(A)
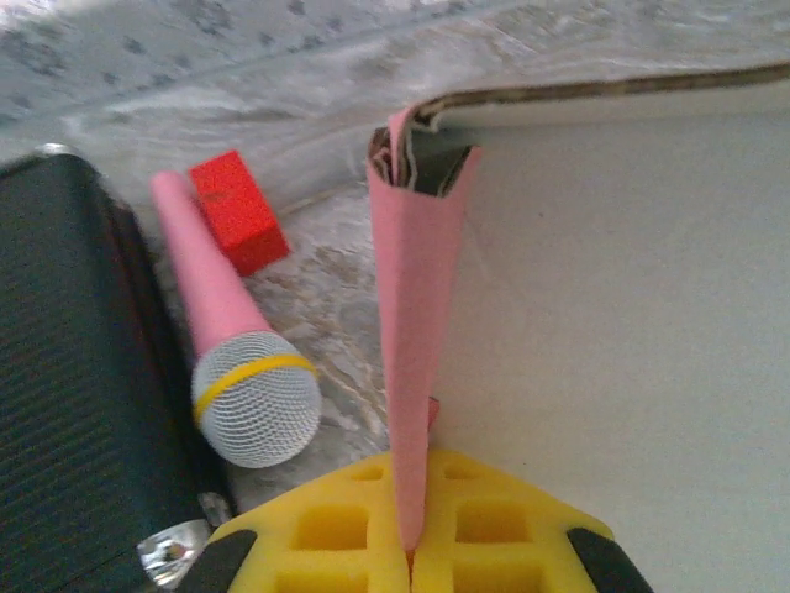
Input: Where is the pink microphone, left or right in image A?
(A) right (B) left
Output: (B) left
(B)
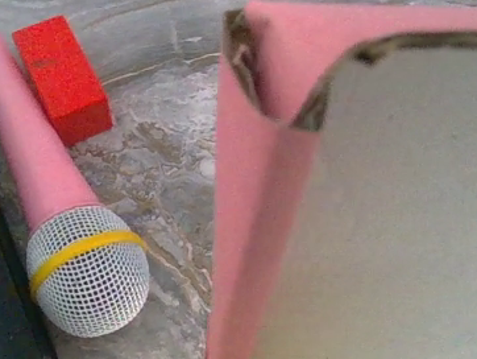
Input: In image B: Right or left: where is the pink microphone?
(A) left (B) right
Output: (A) left
